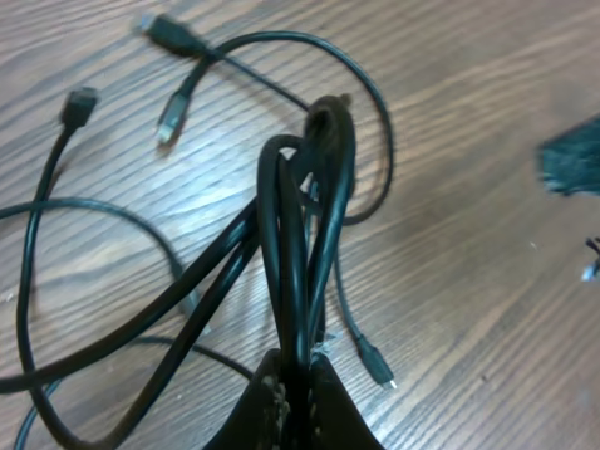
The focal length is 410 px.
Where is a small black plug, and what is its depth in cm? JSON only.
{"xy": [80, 101], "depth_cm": 23.6}
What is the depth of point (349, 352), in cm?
26.1
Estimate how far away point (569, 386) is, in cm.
30.1
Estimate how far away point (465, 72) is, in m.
0.310
